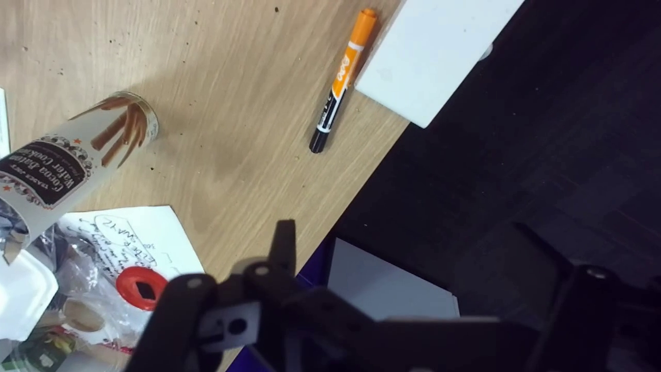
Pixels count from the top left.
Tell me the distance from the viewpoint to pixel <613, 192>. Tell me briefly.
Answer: 1.25 metres from the camera.
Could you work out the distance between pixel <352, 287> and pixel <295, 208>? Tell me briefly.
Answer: Around 0.91 metres.
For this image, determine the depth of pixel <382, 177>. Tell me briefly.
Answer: Maybe 1.35 metres.
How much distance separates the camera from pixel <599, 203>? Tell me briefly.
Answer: 1.28 metres or so.
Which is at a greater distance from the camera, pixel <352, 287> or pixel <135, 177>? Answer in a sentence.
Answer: My answer is pixel <352, 287>.
